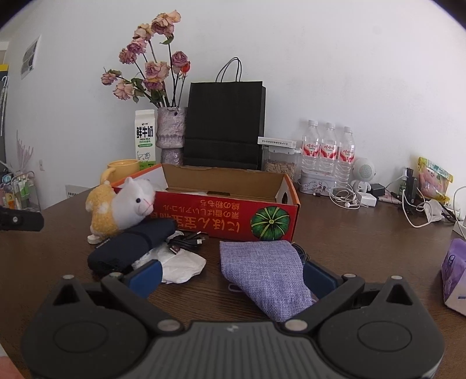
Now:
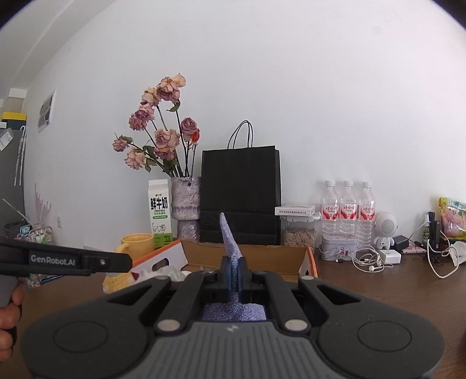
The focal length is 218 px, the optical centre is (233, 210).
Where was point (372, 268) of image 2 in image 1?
[348, 205]
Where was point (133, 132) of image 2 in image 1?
[123, 66]
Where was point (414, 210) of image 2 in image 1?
[393, 162]
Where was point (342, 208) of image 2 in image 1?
[322, 146]
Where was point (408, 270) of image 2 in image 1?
[383, 214]
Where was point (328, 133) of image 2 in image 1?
[315, 77]
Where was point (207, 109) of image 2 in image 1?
[198, 45]
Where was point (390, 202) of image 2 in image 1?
[370, 150]
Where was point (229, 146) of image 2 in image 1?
[217, 80]
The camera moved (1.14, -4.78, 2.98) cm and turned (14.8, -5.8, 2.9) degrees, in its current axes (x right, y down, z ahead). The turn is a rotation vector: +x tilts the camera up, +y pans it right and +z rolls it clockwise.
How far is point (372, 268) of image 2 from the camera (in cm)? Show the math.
Same point in image 1: (348, 205)
Lens distortion: too large to triangulate
Estimated depth ≈ 45.6 cm
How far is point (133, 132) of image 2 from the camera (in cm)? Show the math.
Same point in image 1: (123, 66)
Lens distortion: too large to triangulate
Estimated depth ≈ 91.9 cm
